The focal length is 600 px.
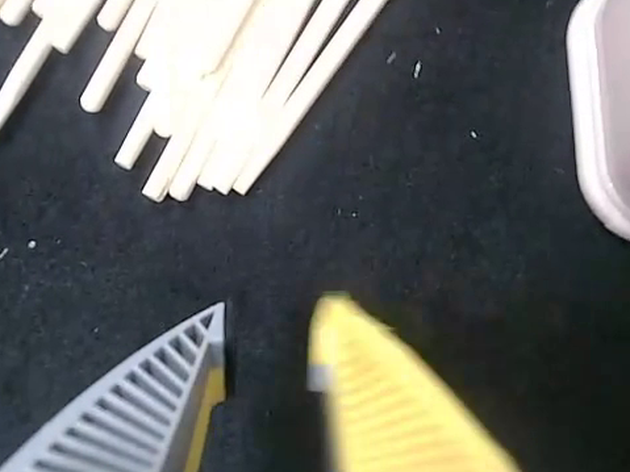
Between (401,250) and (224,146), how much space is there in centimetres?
5.3

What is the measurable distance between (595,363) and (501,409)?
0.025m

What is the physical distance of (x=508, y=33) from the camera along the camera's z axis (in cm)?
16.6

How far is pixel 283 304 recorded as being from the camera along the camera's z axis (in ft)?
0.497

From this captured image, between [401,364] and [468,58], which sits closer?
[401,364]

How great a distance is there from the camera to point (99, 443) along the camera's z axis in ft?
0.286

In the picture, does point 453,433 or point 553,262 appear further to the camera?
point 553,262

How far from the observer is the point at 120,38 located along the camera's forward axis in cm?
16.1

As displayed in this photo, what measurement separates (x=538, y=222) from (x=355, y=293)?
0.161 ft

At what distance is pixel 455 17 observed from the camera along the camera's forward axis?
0.167 meters

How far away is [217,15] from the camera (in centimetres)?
16.1

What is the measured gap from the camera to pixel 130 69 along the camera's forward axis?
0.162 m

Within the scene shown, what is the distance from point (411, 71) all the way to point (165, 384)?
0.106 m

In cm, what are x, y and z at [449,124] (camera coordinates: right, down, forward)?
(3.5, -2.9, 16.1)

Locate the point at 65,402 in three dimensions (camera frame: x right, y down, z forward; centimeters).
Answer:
(-6.3, 4.2, 14.6)

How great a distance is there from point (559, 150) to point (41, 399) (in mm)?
146

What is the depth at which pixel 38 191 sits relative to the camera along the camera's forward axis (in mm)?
157

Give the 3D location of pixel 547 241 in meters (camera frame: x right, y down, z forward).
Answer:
(0.058, 0.001, 0.156)

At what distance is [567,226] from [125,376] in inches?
4.45

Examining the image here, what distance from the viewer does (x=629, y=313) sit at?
0.501 feet

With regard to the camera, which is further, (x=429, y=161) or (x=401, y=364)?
(x=429, y=161)
